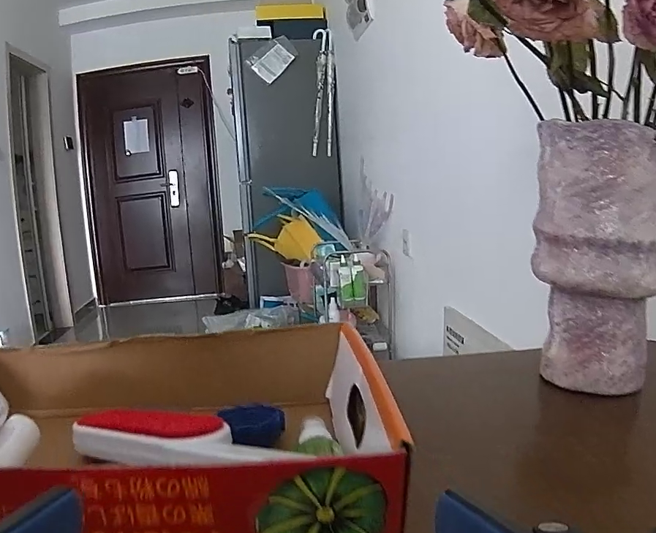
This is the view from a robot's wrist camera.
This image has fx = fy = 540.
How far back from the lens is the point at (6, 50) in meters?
2.89 m
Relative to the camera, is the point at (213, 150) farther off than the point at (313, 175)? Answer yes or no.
yes
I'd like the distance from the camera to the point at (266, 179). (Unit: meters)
2.97 m
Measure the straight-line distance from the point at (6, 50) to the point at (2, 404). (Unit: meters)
3.52 m
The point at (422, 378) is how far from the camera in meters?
0.50 m
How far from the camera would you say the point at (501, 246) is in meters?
1.14 m
